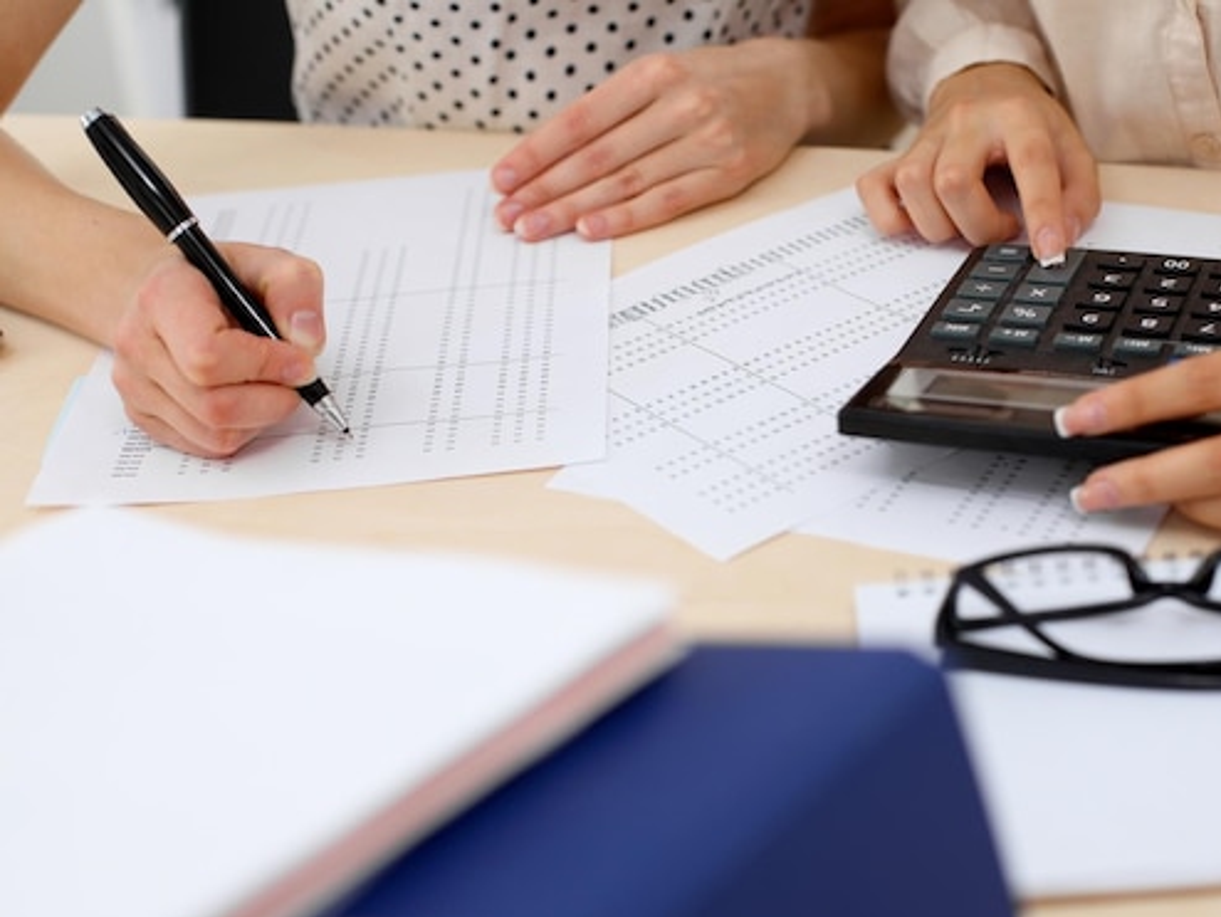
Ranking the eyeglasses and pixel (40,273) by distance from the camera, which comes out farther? Pixel (40,273).
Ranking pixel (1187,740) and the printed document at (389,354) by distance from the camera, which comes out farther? The printed document at (389,354).
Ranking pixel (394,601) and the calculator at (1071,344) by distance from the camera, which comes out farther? The calculator at (1071,344).
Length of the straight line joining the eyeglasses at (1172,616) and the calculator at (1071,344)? 15.0 centimeters.
